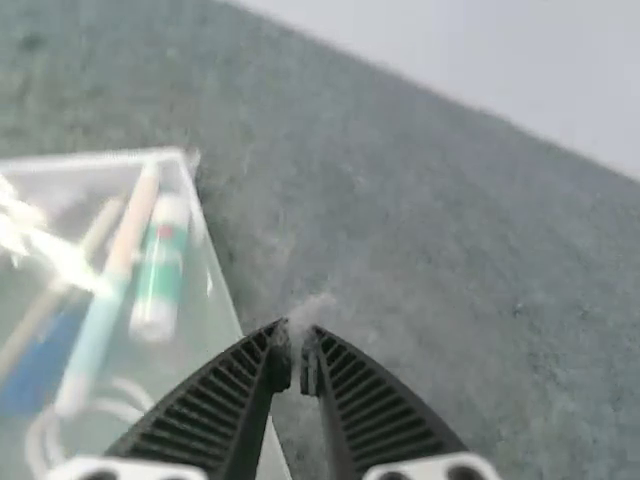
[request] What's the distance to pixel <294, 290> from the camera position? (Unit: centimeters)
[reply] Its depth is about 28.8 centimeters.
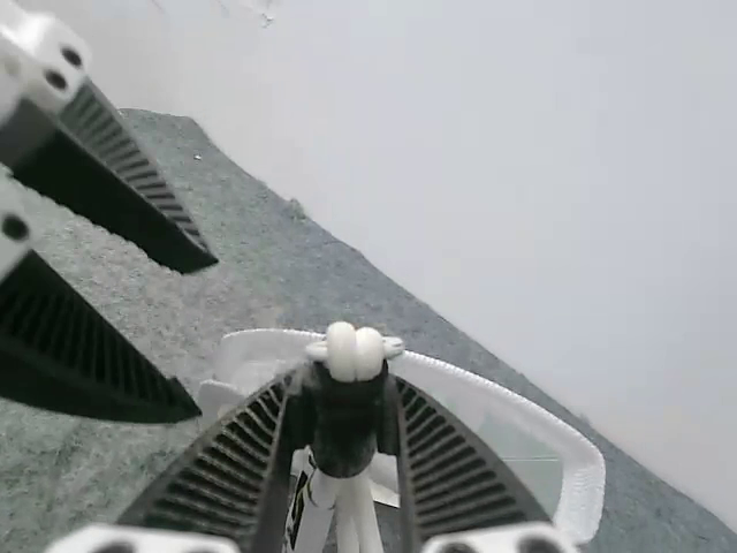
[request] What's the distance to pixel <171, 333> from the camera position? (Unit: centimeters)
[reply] Its depth is about 39.4 centimeters.
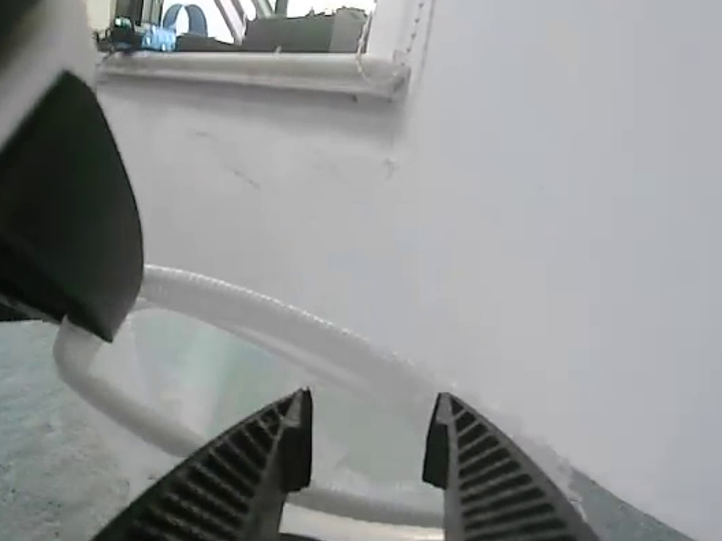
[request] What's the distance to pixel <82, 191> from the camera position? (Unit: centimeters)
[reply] Its depth is about 10.1 centimeters.
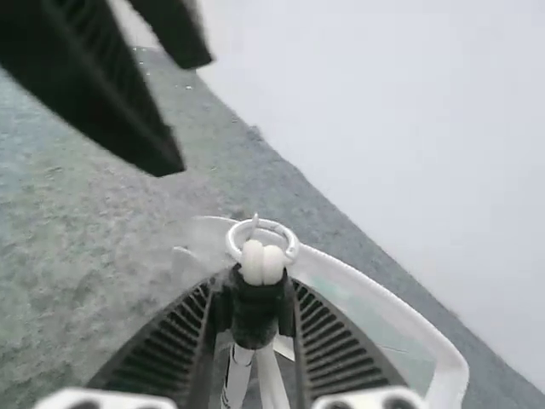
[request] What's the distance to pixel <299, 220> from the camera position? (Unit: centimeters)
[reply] Its depth is about 49.9 centimeters.
